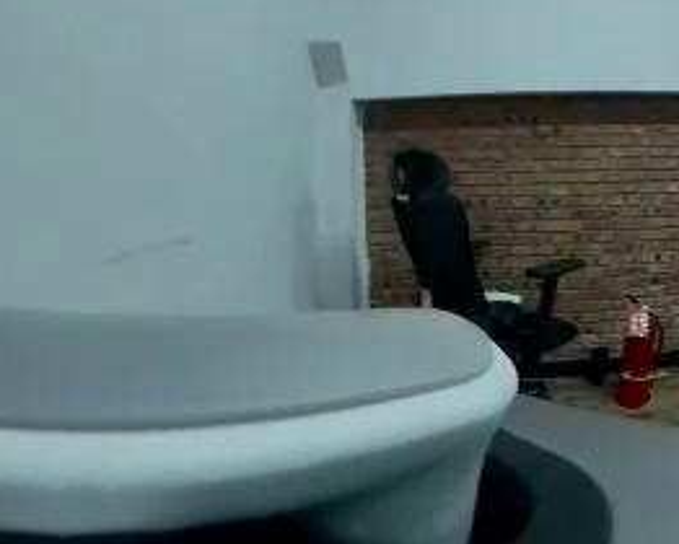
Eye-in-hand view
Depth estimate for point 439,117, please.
About 1.738 meters.
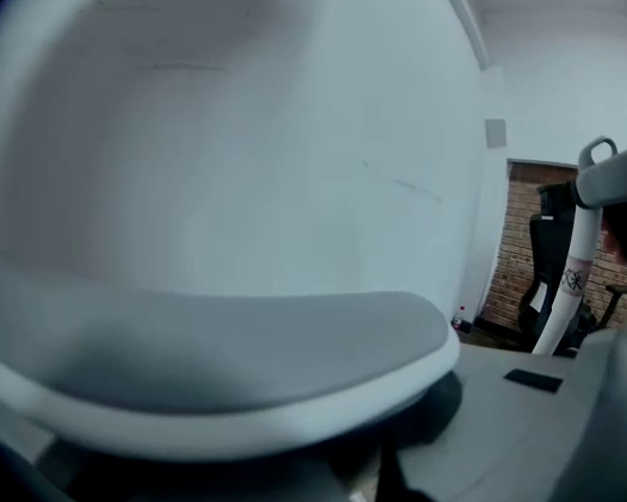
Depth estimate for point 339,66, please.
About 0.165 meters.
